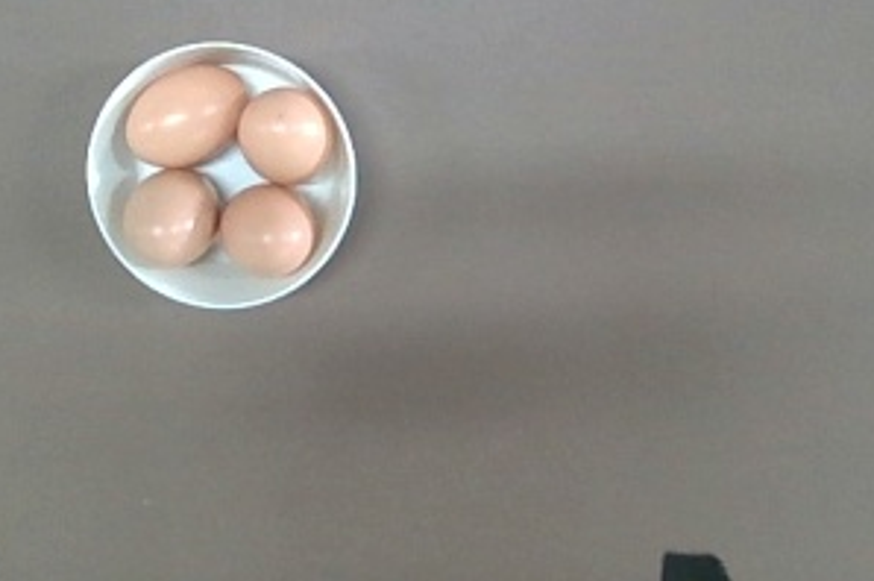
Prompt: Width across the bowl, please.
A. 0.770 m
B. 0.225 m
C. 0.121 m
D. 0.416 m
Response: C

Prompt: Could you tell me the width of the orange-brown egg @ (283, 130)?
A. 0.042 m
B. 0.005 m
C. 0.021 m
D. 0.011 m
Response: A

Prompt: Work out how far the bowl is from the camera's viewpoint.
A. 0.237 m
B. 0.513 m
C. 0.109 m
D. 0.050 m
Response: B

